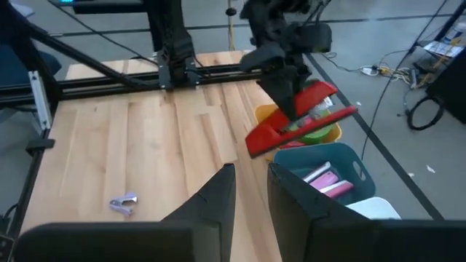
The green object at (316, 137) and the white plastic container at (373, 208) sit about 7 inches from each other.
